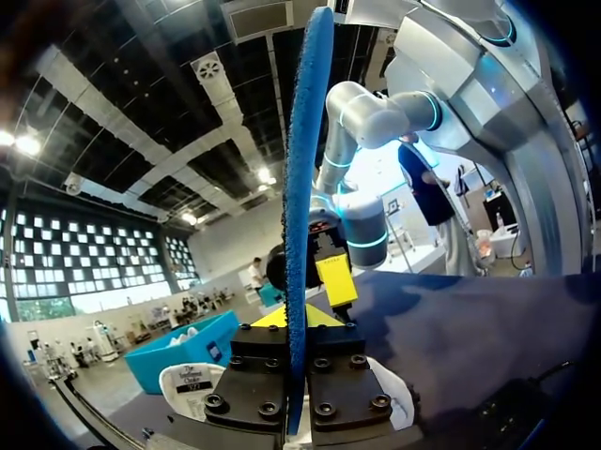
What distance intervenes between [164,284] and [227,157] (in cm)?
564.8

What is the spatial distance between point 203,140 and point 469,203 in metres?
6.215

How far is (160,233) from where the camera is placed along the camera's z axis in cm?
728.1

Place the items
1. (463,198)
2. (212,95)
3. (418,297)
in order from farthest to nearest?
(212,95), (463,198), (418,297)

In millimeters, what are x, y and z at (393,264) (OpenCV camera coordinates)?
(1575, 580, 2990)

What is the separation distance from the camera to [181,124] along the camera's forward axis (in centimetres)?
406.9

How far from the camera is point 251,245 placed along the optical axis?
7.478m

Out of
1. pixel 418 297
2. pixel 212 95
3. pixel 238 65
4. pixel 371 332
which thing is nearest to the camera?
pixel 371 332

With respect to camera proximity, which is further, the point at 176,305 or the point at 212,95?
the point at 176,305

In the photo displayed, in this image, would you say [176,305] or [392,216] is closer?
[392,216]

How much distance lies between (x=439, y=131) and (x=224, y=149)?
244.98 inches

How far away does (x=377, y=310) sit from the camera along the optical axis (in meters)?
0.458

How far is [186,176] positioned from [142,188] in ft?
5.532

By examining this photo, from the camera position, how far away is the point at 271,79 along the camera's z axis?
3839 mm

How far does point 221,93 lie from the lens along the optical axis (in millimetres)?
3616

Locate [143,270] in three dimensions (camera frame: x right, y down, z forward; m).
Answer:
(-6.078, 1.591, 5.902)

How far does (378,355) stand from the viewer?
0.880 ft

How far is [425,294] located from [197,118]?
18.701 ft

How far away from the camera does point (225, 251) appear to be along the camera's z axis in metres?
7.486

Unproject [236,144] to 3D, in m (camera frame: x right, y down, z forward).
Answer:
(-1.940, -2.641, 5.557)

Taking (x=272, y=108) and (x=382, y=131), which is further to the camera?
(x=272, y=108)

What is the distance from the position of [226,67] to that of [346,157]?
452.4cm

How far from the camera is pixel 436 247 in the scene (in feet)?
8.225
